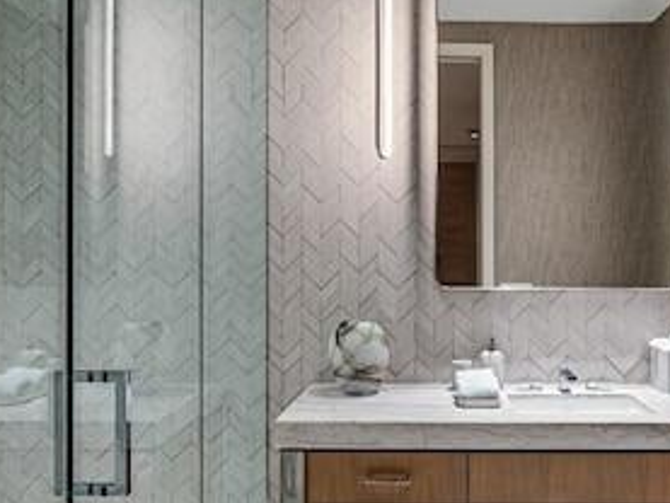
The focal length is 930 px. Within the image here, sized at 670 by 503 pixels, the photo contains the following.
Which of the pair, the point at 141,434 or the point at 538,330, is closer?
the point at 141,434

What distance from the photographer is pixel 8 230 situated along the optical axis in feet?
4.19

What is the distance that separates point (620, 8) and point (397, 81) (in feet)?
2.43

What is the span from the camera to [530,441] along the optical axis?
7.55 ft

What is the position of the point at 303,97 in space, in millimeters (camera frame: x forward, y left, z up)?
(2978, 93, 486)

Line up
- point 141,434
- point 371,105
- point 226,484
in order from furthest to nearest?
point 371,105, point 226,484, point 141,434

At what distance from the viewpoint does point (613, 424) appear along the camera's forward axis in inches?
89.7

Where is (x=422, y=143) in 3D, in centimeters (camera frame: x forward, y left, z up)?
(295, -28, 34)

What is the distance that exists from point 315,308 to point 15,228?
1728 millimetres

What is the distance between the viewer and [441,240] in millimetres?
2940

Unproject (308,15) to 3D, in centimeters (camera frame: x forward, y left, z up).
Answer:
(297, 8, 74)

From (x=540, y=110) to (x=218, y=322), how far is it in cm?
124

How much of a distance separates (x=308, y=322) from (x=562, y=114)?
1.03m

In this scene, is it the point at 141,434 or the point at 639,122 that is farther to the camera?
the point at 639,122

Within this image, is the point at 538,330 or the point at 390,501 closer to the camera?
the point at 390,501

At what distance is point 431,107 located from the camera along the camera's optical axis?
9.64 feet

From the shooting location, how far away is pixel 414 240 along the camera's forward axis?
295cm

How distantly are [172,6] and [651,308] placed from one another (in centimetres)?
176

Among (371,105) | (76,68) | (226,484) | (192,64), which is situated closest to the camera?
(76,68)

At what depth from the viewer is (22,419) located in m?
1.32

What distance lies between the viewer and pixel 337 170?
9.74 feet

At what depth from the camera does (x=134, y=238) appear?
1720mm

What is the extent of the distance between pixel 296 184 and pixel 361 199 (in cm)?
21
